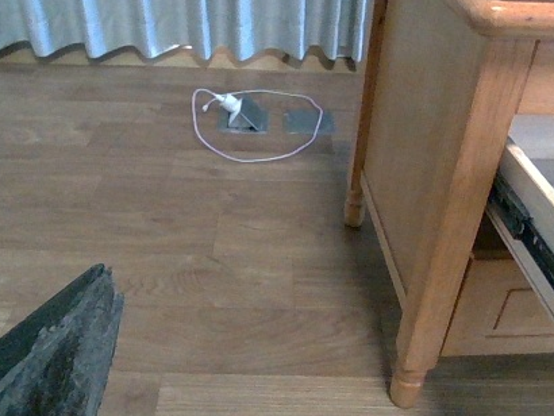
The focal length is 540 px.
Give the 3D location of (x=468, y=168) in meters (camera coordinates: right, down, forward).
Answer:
(0.163, -0.034, 0.455)

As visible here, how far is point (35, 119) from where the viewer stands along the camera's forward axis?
1330mm

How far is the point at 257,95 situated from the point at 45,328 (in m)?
1.453

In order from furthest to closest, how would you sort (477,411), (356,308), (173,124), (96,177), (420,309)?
(173,124) → (96,177) → (356,308) → (477,411) → (420,309)

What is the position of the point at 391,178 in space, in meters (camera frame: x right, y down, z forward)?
(0.154, -0.040, 0.727)

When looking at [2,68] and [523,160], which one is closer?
[523,160]

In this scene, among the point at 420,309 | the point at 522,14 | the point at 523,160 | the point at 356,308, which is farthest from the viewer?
the point at 356,308

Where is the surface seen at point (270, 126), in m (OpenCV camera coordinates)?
(-0.015, -0.206, 1.344)

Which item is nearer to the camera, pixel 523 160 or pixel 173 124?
pixel 523 160

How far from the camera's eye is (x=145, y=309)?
0.838 m

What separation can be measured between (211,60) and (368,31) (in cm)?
99.6

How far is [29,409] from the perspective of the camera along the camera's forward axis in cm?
7.5

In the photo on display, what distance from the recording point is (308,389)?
72.7 centimetres

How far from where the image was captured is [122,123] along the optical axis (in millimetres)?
1327

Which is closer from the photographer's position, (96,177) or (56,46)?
(96,177)

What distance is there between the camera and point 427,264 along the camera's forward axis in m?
0.539

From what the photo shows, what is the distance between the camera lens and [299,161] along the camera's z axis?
1212mm

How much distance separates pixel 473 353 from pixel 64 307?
2.032ft

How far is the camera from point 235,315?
32.75 inches

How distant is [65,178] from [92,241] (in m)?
0.226

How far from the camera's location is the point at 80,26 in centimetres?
155.8

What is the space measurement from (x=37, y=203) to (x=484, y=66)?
90.6 cm

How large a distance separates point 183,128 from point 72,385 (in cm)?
126.9
